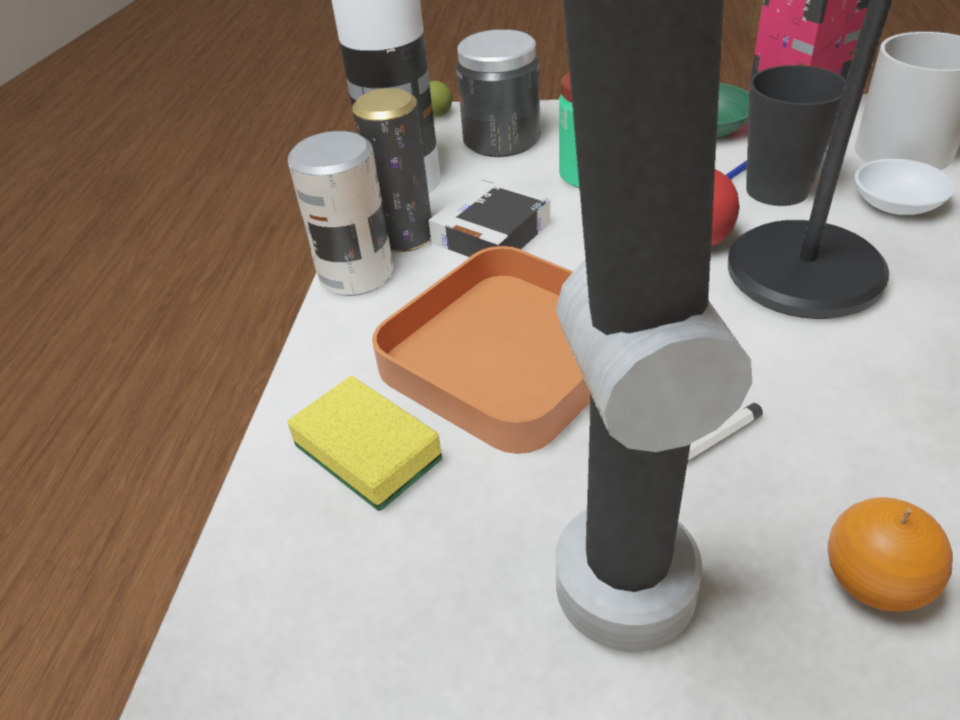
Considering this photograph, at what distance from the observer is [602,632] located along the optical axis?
416 millimetres

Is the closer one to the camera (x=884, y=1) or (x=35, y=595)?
(x=884, y=1)

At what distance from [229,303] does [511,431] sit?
145.1 centimetres

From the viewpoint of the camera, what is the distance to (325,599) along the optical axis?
46.2cm

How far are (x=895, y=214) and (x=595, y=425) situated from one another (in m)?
0.507

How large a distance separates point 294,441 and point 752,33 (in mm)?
2703

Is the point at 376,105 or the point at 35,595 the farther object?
the point at 35,595

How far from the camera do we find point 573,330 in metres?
0.329

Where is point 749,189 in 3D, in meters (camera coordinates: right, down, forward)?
(0.253, -0.160, 0.745)

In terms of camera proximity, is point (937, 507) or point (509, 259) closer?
point (937, 507)

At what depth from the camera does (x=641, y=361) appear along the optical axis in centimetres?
28.7

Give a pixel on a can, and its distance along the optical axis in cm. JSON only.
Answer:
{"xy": [342, 211], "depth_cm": 61.8}

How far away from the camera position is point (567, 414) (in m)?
0.542

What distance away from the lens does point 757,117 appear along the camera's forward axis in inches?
27.10

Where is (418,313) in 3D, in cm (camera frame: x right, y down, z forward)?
(-4.8, -3.7, 62.5)

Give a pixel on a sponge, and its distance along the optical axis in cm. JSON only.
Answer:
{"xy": [366, 441], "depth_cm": 51.6}

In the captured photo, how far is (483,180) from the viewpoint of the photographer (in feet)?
2.469

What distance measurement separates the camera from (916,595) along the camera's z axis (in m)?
0.401

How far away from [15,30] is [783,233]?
3.229 m
